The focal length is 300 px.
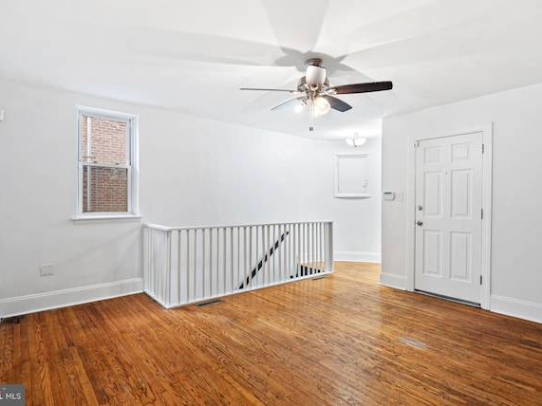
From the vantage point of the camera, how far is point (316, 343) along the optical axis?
261 cm

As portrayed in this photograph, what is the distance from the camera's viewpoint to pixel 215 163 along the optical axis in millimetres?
4759

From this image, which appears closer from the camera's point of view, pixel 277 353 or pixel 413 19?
pixel 413 19

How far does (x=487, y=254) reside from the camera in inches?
140

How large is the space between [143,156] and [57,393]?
2.78 m

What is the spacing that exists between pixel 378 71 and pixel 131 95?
274 centimetres

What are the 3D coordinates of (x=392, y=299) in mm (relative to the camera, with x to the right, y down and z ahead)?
(1517, 1207, 3860)

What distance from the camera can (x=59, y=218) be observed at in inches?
133

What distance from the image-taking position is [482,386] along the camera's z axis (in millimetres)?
2053

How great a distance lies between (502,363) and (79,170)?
4.49 meters

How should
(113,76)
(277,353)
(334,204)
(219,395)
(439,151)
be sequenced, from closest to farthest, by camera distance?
(219,395) → (277,353) → (113,76) → (439,151) → (334,204)

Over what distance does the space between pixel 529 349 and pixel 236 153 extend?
419cm

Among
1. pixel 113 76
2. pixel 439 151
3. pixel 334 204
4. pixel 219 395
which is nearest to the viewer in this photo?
pixel 219 395

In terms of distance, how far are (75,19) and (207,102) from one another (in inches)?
73.6

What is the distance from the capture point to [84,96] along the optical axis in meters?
3.54

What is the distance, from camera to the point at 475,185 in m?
3.68

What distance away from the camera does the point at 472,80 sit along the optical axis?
10.1ft

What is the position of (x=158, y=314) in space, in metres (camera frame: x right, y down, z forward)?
(-1.21, 1.19, 3.21)

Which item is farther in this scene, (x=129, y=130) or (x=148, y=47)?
(x=129, y=130)

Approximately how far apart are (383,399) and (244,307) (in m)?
1.86

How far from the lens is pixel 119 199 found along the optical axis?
3.92 m

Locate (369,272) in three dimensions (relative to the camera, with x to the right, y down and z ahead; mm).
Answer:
(1694, 1201, 5295)

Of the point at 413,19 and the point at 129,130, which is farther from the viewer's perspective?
the point at 129,130
